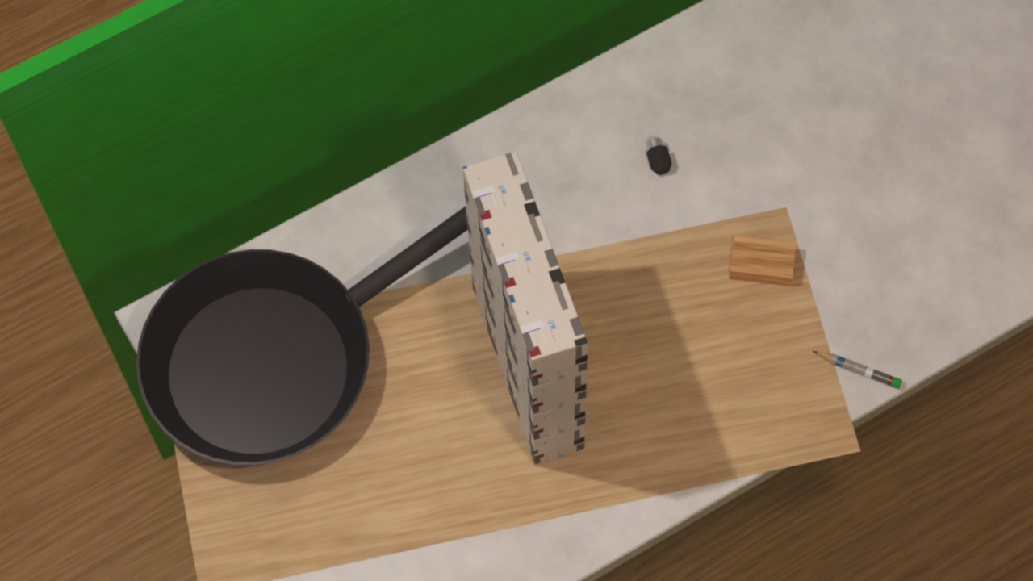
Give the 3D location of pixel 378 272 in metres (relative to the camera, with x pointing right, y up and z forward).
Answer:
(-0.143, 0.019, 2.336)

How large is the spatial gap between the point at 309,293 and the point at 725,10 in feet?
1.87

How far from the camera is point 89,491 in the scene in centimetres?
317.7

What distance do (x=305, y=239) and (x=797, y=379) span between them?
1.786 ft

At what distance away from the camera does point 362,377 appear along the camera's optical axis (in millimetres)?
2296

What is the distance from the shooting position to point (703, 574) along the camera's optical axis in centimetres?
311.2

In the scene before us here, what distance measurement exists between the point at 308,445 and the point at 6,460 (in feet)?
3.50

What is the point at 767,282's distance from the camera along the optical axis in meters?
2.38

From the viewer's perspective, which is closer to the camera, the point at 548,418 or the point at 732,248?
the point at 548,418

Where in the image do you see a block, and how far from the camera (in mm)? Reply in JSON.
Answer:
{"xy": [762, 261], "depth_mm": 2366}

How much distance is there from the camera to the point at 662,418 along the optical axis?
231.9 cm

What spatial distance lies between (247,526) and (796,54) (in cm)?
79.8

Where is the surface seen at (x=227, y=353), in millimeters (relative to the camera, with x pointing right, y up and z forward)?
(-302, -66, 2352)

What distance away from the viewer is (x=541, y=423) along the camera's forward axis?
2194 millimetres

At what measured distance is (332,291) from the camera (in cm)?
234.9

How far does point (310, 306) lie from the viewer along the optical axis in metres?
2.37

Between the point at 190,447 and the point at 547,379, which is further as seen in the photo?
the point at 190,447

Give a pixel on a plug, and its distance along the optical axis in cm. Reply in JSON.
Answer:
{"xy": [658, 156], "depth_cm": 241.6}
